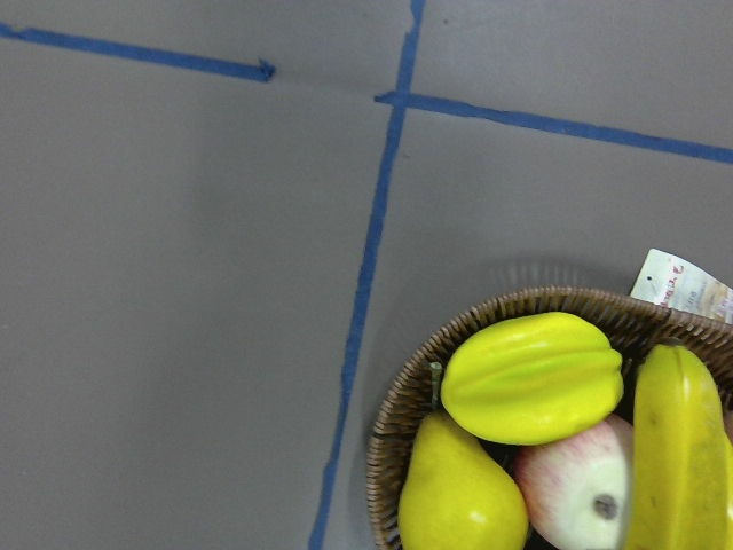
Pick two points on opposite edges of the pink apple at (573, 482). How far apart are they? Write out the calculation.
True size ~ 5.7 cm
Endpoints: (517, 482), (630, 482)
Size in the image = 630 - 517 = 113 px
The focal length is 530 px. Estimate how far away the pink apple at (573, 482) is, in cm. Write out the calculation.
Depth = focal length * true size / size in the image = 530 * 5.7 / 113 = 26.7 cm
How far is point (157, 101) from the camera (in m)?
0.35
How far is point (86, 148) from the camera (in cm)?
35.5
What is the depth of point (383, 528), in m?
0.31
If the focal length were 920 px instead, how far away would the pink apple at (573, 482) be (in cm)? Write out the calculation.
Depth = focal length * true size / size in the image = 920 * 5.7 / 113 = 46.4 cm
